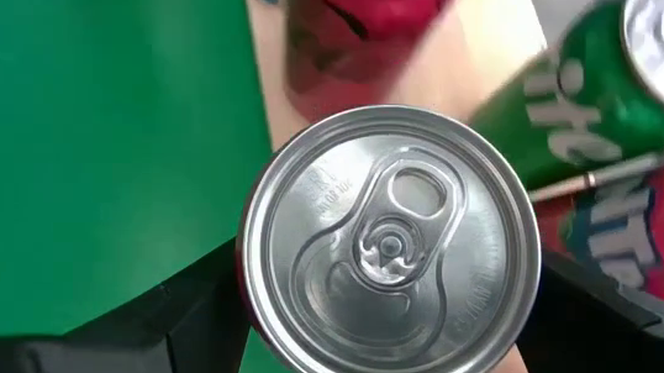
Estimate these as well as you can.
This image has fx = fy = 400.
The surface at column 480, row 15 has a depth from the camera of 276 mm.
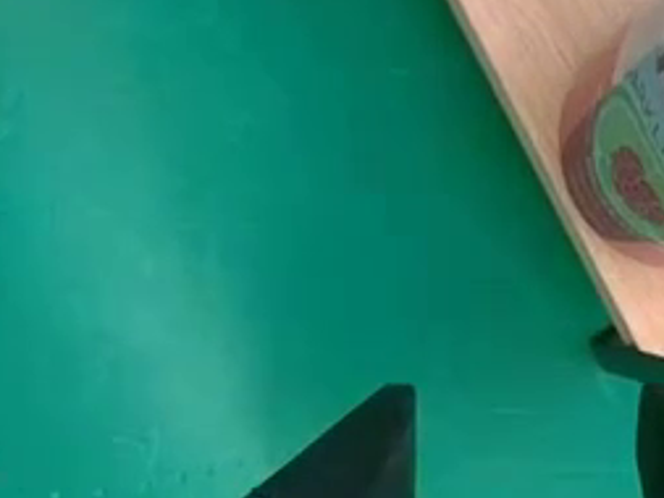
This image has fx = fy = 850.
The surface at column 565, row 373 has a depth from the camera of 270 mm.
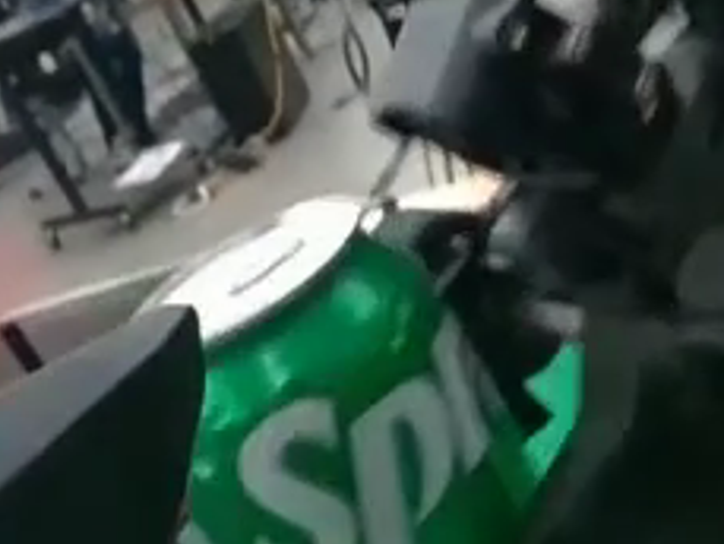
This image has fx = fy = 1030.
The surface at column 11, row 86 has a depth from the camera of 4109 mm.
